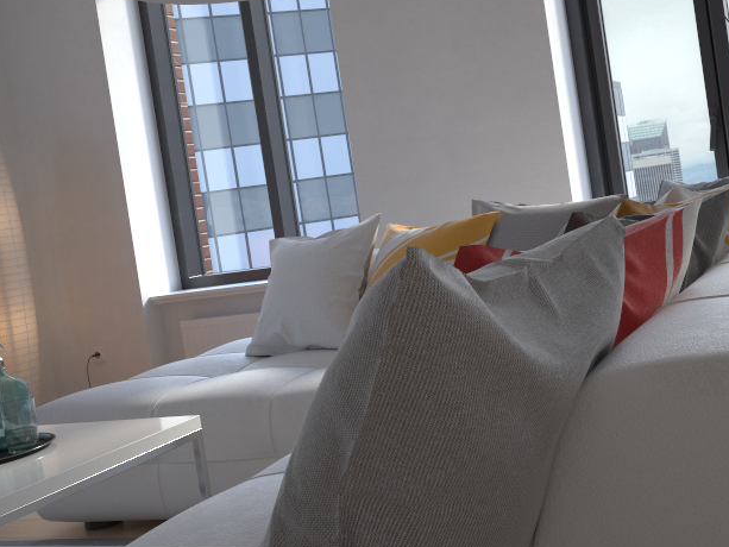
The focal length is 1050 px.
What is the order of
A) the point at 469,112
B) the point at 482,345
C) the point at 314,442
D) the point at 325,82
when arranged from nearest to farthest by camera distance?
the point at 482,345, the point at 314,442, the point at 469,112, the point at 325,82

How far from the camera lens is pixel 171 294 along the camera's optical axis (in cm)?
545

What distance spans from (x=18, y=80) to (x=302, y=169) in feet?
5.18

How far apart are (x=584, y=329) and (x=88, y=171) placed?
4896mm

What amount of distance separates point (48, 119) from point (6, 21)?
22.6 inches

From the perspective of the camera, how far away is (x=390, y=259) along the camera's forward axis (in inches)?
139

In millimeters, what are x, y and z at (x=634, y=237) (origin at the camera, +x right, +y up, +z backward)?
(349, 47, -1343)

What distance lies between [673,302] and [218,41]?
15.4 ft

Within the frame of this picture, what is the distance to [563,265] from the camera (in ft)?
3.30

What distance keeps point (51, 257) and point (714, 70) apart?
3.48 metres

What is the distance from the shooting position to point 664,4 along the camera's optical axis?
458 cm

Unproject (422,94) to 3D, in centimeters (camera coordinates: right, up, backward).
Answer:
(26, 79, -464)

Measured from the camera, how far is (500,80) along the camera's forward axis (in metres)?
4.48

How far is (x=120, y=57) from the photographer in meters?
5.50

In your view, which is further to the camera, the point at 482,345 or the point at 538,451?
the point at 538,451

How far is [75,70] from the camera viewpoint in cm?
547

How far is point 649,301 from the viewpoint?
4.25ft

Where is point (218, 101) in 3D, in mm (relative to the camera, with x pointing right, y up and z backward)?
(-779, 919, -5666)

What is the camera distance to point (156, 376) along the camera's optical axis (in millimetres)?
3672

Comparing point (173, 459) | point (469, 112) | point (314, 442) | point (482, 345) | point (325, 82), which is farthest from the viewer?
point (325, 82)

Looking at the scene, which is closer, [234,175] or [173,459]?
[173,459]

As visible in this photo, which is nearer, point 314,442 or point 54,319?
point 314,442

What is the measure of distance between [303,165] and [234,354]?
1862mm
